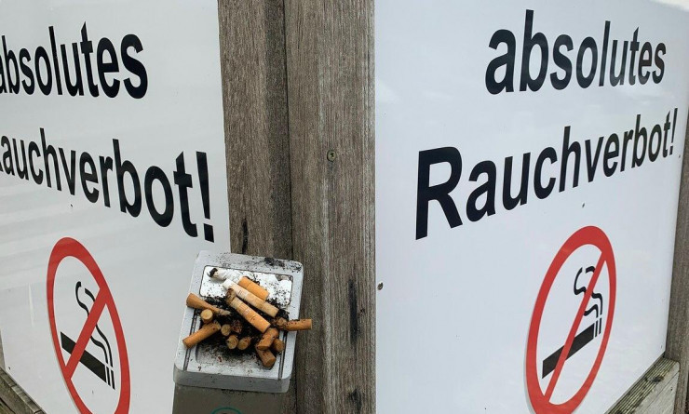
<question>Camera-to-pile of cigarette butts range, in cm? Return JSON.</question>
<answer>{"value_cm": 64.4}</answer>
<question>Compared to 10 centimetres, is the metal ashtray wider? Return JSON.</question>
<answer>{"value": false}</answer>
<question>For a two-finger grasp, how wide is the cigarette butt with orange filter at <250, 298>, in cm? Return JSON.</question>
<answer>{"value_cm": 0.7}</answer>
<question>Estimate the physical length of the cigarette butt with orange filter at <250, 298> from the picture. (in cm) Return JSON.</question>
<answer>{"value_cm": 4.3}</answer>
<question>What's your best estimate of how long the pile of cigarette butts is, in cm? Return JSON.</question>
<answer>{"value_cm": 8.7}</answer>
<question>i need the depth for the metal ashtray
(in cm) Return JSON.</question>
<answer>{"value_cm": 63.9}</answer>
